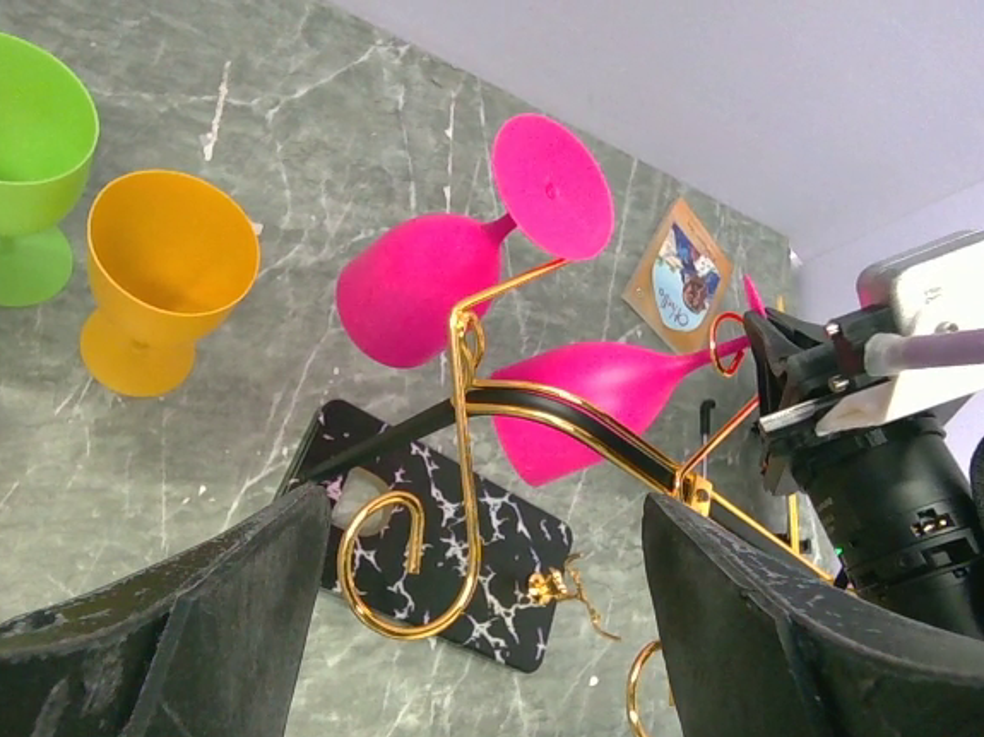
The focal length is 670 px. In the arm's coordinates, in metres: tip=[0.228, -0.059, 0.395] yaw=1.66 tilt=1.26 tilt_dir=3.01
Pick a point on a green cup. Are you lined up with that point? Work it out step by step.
Green cup: at (21, 123)
Spot straight below the gripper: (185, 589)
Offset right in the picture ~ -0.139 m
Offset up in the picture ~ 0.234 m
Picture right, in the arm's axes = (cos(yaw), sin(yaw)) = (cos(1.66), sin(1.66)) = (-0.089, 0.996)
Picture up, in the arm's axes = (-sin(yaw), cos(yaw)) = (-0.996, -0.089)
Move = offset right * picture right + offset up * picture up = -0.139 * (-0.089, 0.996) + 0.234 * (-0.996, -0.089) = (-0.221, -0.159) m
Target = tip + move = (0.228, -0.059) + (-0.221, -0.159) = (0.007, -0.218) m
Length of the move = sqrt((-0.221)**2 + (-0.159)**2) = 0.272 m
Lined up (within 0.02 m)? 0.272 >= 0.02, so no
